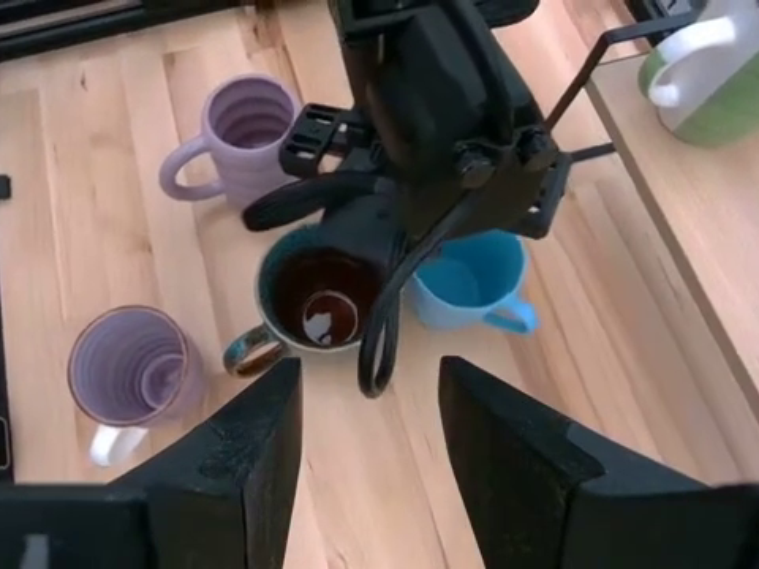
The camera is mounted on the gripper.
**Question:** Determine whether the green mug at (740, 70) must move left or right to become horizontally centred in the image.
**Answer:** left

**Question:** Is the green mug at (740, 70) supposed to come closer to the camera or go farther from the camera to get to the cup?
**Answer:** farther

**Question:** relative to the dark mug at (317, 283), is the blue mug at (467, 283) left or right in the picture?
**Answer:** right

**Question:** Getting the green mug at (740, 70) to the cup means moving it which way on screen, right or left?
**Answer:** left

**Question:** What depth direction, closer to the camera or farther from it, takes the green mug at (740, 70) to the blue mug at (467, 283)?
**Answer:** farther

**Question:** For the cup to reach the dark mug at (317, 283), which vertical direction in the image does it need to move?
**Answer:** down

